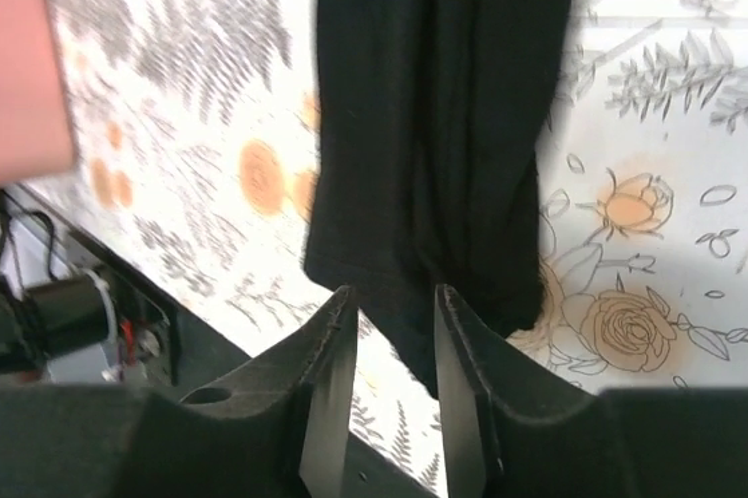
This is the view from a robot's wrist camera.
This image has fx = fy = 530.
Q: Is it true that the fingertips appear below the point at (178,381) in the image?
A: No
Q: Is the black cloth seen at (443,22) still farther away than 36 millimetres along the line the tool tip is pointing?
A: Yes
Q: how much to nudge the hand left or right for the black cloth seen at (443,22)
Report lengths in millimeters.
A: Right 14 millimetres
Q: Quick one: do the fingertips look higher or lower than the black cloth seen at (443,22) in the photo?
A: Lower
